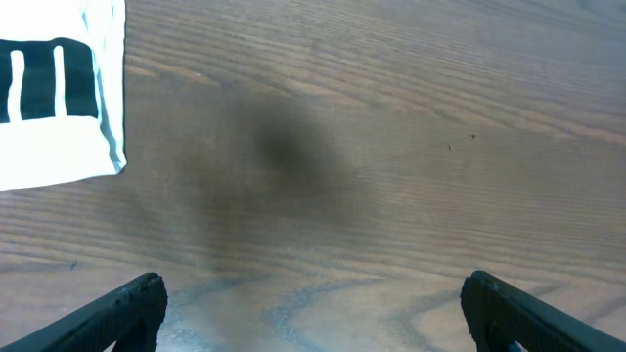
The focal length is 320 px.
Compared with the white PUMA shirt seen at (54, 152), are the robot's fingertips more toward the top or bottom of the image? bottom
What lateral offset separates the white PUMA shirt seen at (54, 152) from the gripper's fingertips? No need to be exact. 8 inches left
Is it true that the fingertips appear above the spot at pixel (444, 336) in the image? yes
